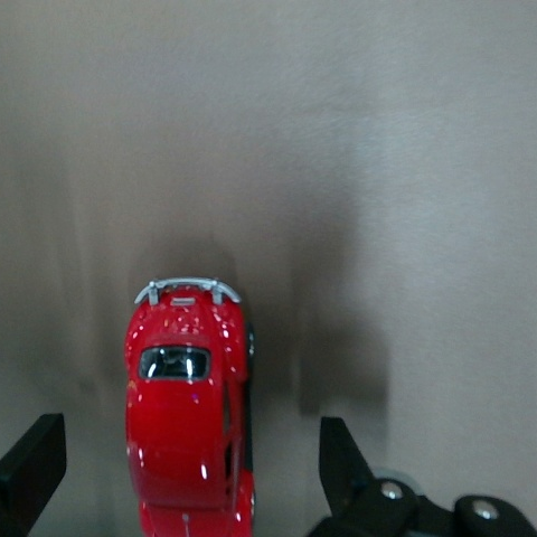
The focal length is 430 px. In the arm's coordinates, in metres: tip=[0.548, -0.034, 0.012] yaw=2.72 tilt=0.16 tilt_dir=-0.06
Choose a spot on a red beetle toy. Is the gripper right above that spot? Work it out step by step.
Red beetle toy: pixel (187, 420)
Going straight down, the gripper lands at: (196, 427)
Gap right in the picture ≈ 0.003 m
Gap up in the picture ≈ 0.020 m
Picture right, in the arm's axes = (cos(yaw), sin(yaw)) = (cos(2.72), sin(2.72)) = (-0.912, 0.409)
Picture up, in the arm's axes = (-sin(yaw), cos(yaw)) = (-0.409, -0.912)
Move = gap right × picture right + gap up × picture up = 0.003 × (-0.912, 0.409) + 0.020 × (-0.409, -0.912) = (-0.011, -0.017) m
Target = tip + move = (0.548, -0.034) + (-0.011, -0.017) = (0.537, -0.051) m
Distance to move = √((-0.011)² + (-0.017)²) = 0.02025 m
Lined up (within 0.02 m)? 0.02025 ≥ 0.02, so no
